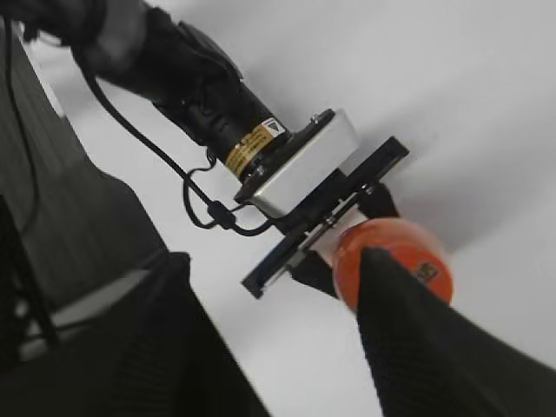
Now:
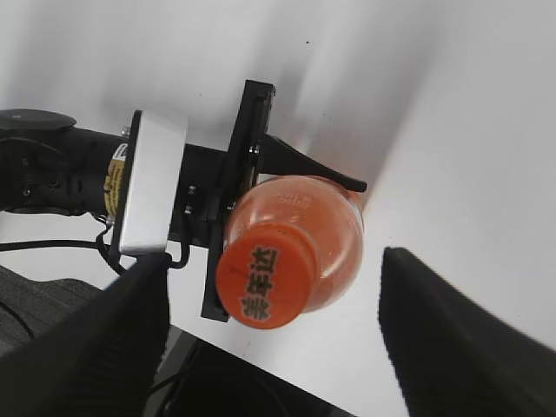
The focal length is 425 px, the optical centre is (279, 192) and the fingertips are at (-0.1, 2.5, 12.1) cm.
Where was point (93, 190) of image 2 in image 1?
[230, 136]
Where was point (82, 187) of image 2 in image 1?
[224, 128]
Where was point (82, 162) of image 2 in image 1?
[238, 112]
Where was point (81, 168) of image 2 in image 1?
[235, 115]
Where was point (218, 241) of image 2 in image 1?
[294, 236]
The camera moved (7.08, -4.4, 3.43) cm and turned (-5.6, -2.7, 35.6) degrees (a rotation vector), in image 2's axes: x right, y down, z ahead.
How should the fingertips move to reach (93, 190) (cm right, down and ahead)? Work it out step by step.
Match in image 1: (230, 136)
Lens distortion: small
Without the rotation = (230, 136) rotated by (5.6, 2.7, -35.6) degrees = (212, 130)
Shift in x = 212 − 93 = 119 px
Pixels from centre = 212 − 279 = -67 px
Depth = (focal length × move right − pixels from centre × move ahead) / shift = (425 × 7.08 − (-67) × 3.43) / 119 = (3009 − (-229.81)) / 119 = 3238.81 / 119 = 27.2 cm
Right of the camera = (x − centre x) × depth / focal length = (93 − 279) × 27.2 / 425 = -11.9 cm
Down from the camera = (y − centre y) × depth / focal length = (190 − 192) × 27.2 / 425 = -0.1 cm
From the fingertips = (right, down, depth) − fingertips = (-11.9, -0.1, 27.2) − (-0.1, 2.5, 12.1) = (-11.8, -2.6, 15.1) cm
Between the fingers? no
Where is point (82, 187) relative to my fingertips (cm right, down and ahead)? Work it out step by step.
Match in image 1: (224, 128)
Lens distortion: small
Without the rotation = (224, 128) rotated by (5.6, 2.7, -35.6) degrees = (203, 127)
Shift in x = 203 − 82 = 121 px
Pixels from centre = 203 − 279 = -76 px
Depth = (focal length × move right − pixels from centre × move ahead) / shift = (425 × 7.08 − (-76) × 3.43) / 121 = (3009 − (-260.68)) / 121 = 3269.68 / 121 = 27.0 cm
Right of the camera = (x − centre x) × depth / focal length = (82 − 279) × 27.0 / 425 = -12.5 cm
Down from the camera = (y − centre y) × depth / focal length = (187 − 192) × 27.0 / 425 = -0.3 cm
From the fingertips = (right, down, depth) − fingertips = (-12.5, -0.3, 27.0) − (-0.1, 2.5, 12.1) = (-12.4, -2.8, 14.9) cm
Between the fingers? no
